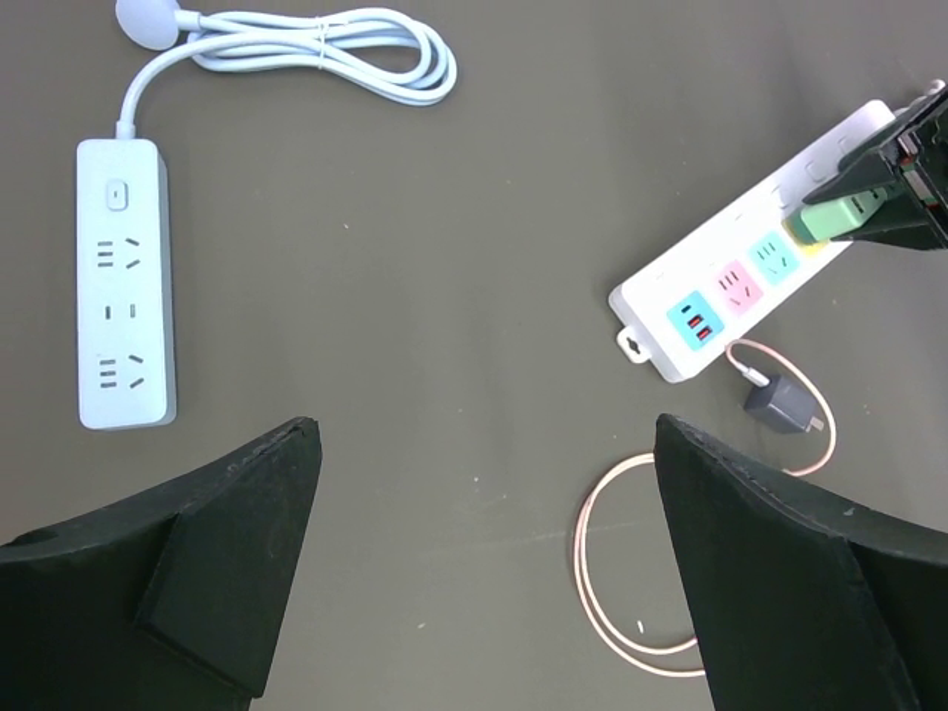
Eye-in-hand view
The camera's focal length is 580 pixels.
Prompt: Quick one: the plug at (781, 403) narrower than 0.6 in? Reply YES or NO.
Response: NO

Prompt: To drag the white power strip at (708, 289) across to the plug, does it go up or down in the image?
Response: down

